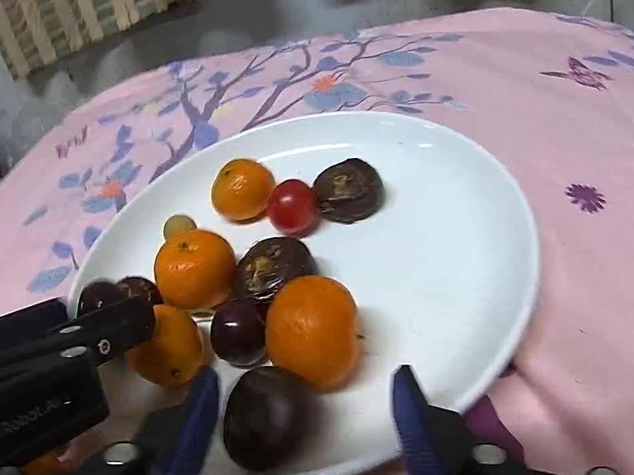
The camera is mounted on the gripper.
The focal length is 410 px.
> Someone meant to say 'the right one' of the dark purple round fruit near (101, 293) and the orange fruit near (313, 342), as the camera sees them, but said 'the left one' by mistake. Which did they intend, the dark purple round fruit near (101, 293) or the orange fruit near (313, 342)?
the orange fruit
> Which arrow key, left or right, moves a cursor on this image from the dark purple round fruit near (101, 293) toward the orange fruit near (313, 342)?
right
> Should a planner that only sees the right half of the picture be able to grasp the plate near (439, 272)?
yes
